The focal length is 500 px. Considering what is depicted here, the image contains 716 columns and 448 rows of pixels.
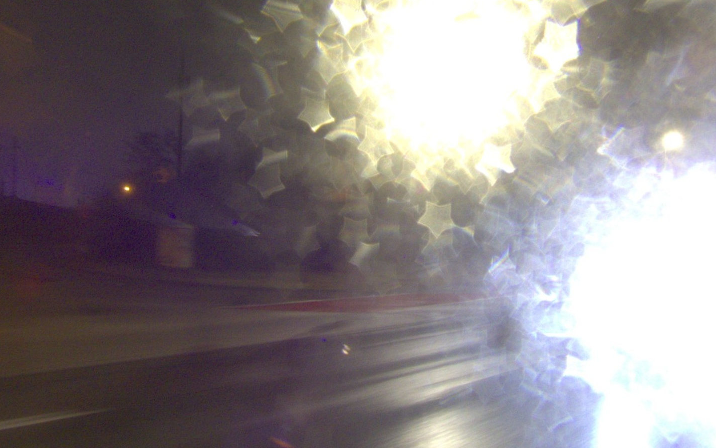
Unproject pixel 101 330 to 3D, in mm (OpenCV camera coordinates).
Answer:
(-4346, 1740, 8421)

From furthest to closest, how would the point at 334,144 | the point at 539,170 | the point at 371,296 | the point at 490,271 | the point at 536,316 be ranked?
the point at 539,170
the point at 334,144
the point at 490,271
the point at 371,296
the point at 536,316

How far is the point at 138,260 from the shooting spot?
29270 millimetres

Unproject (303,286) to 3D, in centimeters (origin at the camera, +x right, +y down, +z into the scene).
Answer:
(-202, 228, 1871)

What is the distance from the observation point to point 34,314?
398 inches

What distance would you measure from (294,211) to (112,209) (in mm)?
15780

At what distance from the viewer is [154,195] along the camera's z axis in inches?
1319

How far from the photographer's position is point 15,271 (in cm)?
2084

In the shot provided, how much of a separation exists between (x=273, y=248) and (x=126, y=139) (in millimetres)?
20355

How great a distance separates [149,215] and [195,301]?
18.8 meters

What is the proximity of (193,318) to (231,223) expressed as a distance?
16268 mm

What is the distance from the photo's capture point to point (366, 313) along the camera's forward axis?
1101 centimetres

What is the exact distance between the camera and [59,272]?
833 inches

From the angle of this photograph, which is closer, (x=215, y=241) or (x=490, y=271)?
(x=490, y=271)

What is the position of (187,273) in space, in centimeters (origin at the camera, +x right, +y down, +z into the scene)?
(-749, 210, 2195)

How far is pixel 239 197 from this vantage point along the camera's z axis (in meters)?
24.5

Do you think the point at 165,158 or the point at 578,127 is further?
the point at 165,158

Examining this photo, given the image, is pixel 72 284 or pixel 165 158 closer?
pixel 72 284

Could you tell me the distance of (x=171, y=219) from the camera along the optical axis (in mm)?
29157

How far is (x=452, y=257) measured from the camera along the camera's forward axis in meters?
32.2

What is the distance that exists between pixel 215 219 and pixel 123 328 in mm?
16873

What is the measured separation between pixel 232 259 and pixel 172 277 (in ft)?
24.2

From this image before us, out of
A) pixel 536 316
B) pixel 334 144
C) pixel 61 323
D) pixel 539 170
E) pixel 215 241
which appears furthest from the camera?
pixel 539 170
